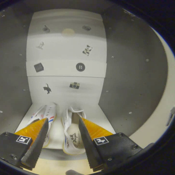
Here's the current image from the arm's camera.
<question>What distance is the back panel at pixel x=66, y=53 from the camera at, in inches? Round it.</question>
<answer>~10 inches.</answer>
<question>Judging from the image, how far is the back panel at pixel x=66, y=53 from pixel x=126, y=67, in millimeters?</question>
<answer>~216 millimeters.</answer>
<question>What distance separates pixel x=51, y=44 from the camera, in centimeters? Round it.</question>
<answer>~23 centimeters.</answer>
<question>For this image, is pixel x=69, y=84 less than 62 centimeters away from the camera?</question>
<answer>Yes.</answer>
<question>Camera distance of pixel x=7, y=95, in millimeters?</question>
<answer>~121 millimeters.</answer>
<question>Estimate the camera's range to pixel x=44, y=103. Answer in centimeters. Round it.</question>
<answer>~31 centimeters.</answer>
